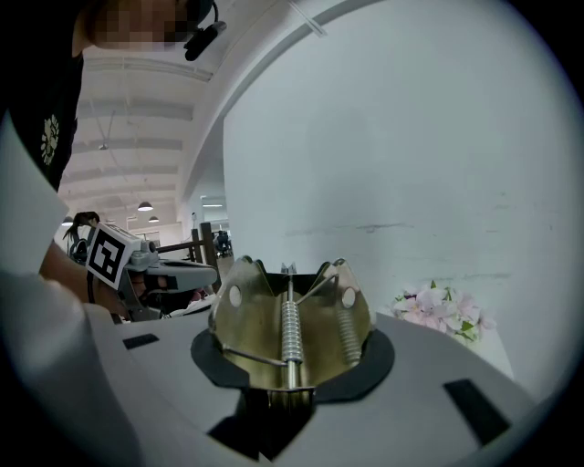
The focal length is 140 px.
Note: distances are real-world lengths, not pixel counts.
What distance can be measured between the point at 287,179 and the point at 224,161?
0.80 meters

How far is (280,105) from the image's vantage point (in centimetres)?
53.9

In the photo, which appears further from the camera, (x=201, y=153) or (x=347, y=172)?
(x=201, y=153)

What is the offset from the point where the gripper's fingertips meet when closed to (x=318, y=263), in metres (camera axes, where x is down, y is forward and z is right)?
(0.067, 0.405, 0.105)

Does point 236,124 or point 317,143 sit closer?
point 317,143

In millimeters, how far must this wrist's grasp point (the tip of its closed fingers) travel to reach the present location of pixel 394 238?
366

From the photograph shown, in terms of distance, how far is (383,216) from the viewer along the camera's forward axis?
0.34m

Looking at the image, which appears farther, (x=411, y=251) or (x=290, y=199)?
(x=290, y=199)

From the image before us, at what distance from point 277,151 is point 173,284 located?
635mm

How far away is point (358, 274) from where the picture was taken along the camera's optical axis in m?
0.41

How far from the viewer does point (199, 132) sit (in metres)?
1.48

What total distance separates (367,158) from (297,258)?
17.84 inches

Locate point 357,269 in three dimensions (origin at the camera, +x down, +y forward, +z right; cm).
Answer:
(12.3, 41.3, 20.7)

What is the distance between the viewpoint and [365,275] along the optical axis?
0.40 metres

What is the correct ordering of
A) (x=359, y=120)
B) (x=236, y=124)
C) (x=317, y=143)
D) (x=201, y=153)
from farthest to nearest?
(x=201, y=153) → (x=236, y=124) → (x=317, y=143) → (x=359, y=120)

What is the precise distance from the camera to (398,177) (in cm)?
30.2

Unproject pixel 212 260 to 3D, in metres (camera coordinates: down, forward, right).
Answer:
(0.441, 1.910, -1.244)

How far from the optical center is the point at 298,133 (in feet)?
1.63

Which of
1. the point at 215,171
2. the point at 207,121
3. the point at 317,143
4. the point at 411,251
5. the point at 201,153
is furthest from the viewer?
the point at 215,171

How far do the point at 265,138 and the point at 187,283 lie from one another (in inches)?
29.28

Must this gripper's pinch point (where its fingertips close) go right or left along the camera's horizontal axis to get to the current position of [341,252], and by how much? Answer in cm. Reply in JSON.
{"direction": "right", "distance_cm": 17.0}

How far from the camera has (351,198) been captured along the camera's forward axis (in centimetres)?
40.2

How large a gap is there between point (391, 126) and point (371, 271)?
0.43m

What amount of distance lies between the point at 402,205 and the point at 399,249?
0.393 feet

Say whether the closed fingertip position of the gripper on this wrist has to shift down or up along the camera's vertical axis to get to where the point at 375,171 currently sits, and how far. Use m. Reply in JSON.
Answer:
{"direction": "up", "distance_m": 0.227}

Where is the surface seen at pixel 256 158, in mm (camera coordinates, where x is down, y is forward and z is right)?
(-411, 701, -203)

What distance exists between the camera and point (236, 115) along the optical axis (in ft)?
2.73
